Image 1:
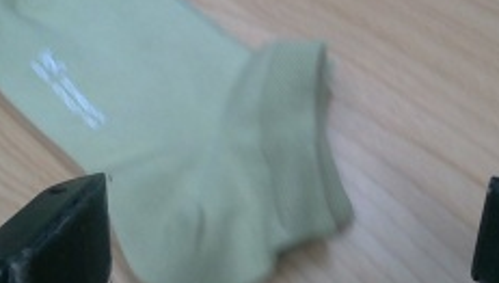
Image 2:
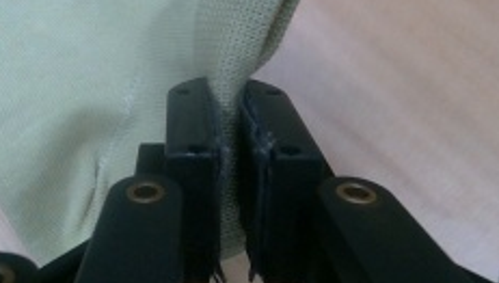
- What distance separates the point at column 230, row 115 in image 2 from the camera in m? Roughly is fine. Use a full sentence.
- The distance from the camera to the point at column 230, row 115 in image 2 is 0.09 meters.
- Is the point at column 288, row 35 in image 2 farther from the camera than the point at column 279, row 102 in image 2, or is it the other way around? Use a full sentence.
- As for the point at column 288, row 35 in image 2 and the point at column 279, row 102 in image 2, the farther away is the point at column 288, row 35 in image 2.
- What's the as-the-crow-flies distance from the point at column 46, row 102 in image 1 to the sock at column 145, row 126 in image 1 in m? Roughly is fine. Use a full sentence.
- From the point at column 46, row 102 in image 1 to the sock at column 145, row 126 in image 1 it is 0.04 meters.
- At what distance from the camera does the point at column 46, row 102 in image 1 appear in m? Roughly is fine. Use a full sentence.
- The point at column 46, row 102 in image 1 has a depth from the camera of 0.18 meters.
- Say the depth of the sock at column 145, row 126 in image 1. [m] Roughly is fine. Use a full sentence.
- The distance between the lens and the sock at column 145, row 126 in image 1 is 0.17 meters.
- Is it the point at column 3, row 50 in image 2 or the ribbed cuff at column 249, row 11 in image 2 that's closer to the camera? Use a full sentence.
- Between the point at column 3, row 50 in image 2 and the ribbed cuff at column 249, row 11 in image 2, the one more in the foreground is the ribbed cuff at column 249, row 11 in image 2.
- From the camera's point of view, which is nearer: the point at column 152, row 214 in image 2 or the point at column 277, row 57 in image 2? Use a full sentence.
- In the depth comparison of the point at column 152, row 214 in image 2 and the point at column 277, row 57 in image 2, the closer one is the point at column 152, row 214 in image 2.
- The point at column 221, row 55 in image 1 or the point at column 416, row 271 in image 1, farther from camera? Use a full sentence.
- Between the point at column 221, row 55 in image 1 and the point at column 416, row 271 in image 1, the one lying at greater depth is the point at column 221, row 55 in image 1.
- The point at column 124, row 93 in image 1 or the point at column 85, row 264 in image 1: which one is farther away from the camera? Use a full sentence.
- Ranking the point at column 124, row 93 in image 1 and the point at column 85, row 264 in image 1 by depth, the farther comes out as the point at column 124, row 93 in image 1.
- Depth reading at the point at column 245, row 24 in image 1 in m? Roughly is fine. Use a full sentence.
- The estimated depth of the point at column 245, row 24 in image 1 from the camera is 0.20 meters.
